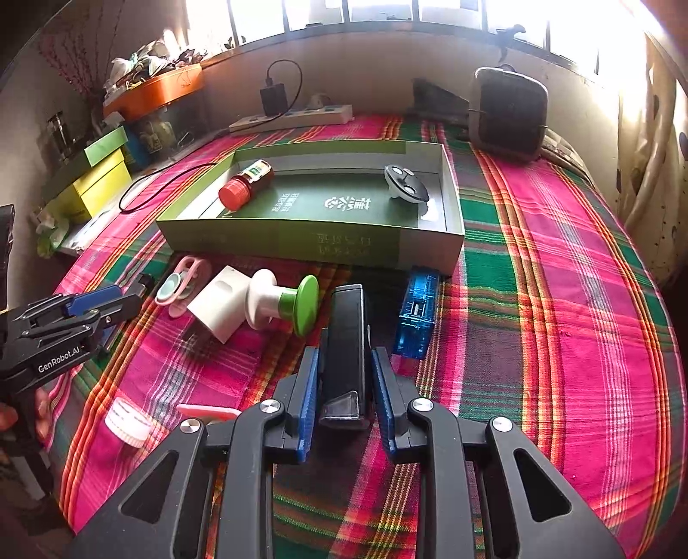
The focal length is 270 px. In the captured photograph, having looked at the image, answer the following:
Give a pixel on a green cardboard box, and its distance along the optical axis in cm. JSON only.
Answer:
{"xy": [300, 247], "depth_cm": 17.2}

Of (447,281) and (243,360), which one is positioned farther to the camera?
(447,281)

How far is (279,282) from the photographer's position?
17.3 cm

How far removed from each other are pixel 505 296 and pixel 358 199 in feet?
0.48

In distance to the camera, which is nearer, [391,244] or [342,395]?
[342,395]

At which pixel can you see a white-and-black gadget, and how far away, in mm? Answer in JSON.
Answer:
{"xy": [406, 183], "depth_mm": 206}

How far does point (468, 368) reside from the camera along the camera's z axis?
122 mm

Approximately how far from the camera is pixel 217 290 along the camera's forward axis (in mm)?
147

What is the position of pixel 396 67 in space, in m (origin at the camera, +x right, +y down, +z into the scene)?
(0.108, -0.438, 0.380)

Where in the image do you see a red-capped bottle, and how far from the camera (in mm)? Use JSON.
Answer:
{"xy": [246, 185], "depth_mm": 223}

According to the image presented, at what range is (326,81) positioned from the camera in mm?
436

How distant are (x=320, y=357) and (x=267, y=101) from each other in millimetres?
525

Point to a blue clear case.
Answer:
(416,309)

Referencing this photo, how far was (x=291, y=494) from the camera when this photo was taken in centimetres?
9.1

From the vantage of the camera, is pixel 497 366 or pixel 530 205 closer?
pixel 497 366

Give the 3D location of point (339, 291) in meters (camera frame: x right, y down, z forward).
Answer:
(-0.002, 0.001, 0.131)

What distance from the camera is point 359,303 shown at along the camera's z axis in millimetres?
124

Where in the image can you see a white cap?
(130, 424)

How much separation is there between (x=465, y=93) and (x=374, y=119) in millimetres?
199

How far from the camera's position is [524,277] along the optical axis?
0.15 m

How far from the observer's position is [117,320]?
0.473 feet

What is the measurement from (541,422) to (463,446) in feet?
0.25
